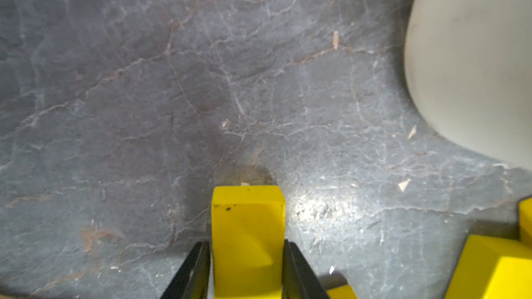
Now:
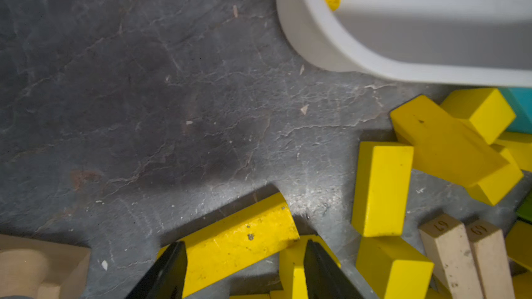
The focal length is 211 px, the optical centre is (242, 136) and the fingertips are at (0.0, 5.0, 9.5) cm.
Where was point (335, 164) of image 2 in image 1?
[427, 258]
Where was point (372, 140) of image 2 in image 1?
[485, 235]
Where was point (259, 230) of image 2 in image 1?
out of view
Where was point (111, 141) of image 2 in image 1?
[138, 197]
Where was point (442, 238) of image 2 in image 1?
out of view
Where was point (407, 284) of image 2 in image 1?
out of view
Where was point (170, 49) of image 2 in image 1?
[233, 84]
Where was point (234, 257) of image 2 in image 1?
out of view
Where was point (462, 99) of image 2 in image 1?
out of view
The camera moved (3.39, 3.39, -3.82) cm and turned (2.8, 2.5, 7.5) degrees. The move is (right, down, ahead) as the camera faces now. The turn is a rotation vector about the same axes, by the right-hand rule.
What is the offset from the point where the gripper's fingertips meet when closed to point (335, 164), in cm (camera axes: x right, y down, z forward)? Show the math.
In image 1: (427, 258)
Lens distortion: small
Corrected for the turn = (427, 258) rotated by (-2.8, -2.5, -7.5) degrees = (430, 242)
Parallax in x = 430 - 335 = 95 px
Pixels from centre = 430 - 242 = 188 px
Depth = (focal length * move right - pixels from centre * move ahead) / parallax = (211 * 3.39 - 188 * (-3.82)) / 95 = (715.29 - (-718.16)) / 95 = 1433.45 / 95 = 15.1 cm
Right of the camera = (x - centre x) * depth / focal length = (335 - 242) * 15.1 / 211 = 6.7 cm
Down from the camera = (y - centre y) * depth / focal length = (164 - 136) * 15.1 / 211 = 2.0 cm
Offset = (right, down, depth) - fingertips = (6.7, 2.0, 15.1) - (0.0, 5.0, 9.5) = (6.7, -3.0, 5.6) cm
If I closed now, would that point be between the fingertips? no
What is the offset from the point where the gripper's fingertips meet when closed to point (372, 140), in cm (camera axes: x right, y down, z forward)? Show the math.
In image 1: (485, 235)
Lens distortion: small
Corrected for the turn = (485, 235) rotated by (-2.8, -2.5, -7.5) degrees = (480, 211)
Parallax in x = 480 - 372 = 108 px
Pixels from centre = 480 - 242 = 238 px
Depth = (focal length * move right - pixels from centre * move ahead) / parallax = (211 * 3.39 - 238 * (-3.82)) / 108 = (715.29 - (-909.16)) / 108 = 1624.45 / 108 = 15.0 cm
Right of the camera = (x - centre x) * depth / focal length = (372 - 242) * 15.0 / 211 = 9.2 cm
Down from the camera = (y - centre y) * depth / focal length = (140 - 136) * 15.0 / 211 = 0.3 cm
Offset = (right, down, depth) - fingertips = (9.2, 0.3, 15.0) - (0.0, 5.0, 9.5) = (9.2, -4.7, 5.5) cm
If I closed now, would that point be between the fingertips? no
